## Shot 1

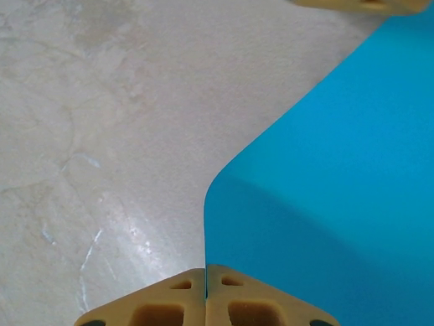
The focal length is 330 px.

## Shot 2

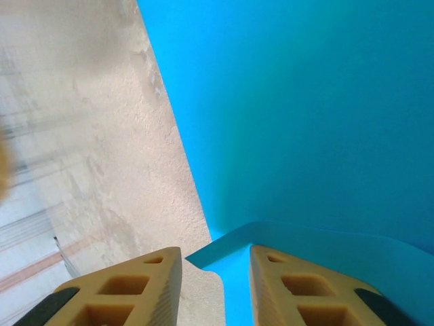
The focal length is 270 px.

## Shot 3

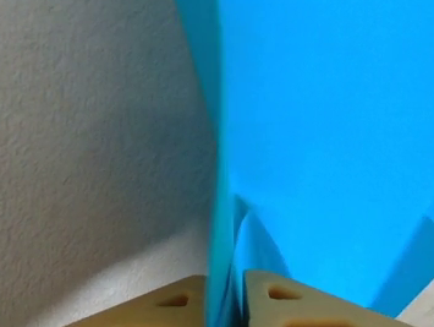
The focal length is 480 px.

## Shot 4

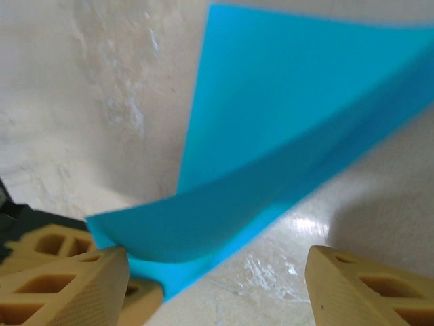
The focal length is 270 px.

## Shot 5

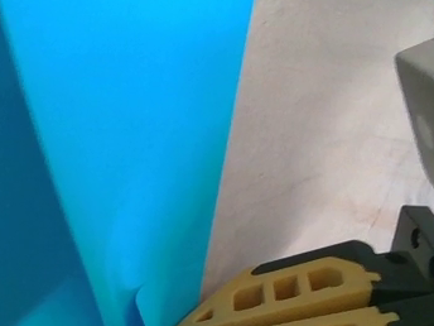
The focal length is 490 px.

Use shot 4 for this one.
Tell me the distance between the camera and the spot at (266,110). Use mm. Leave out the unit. 97
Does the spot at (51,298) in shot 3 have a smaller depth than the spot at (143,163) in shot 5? yes
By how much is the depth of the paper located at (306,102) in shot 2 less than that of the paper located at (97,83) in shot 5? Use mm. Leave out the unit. 44
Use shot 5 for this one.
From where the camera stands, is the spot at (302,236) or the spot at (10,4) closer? spot at (10,4)
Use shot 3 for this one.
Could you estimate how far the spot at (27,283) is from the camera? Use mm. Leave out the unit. 90
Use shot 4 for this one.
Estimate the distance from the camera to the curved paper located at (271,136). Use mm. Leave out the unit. 98
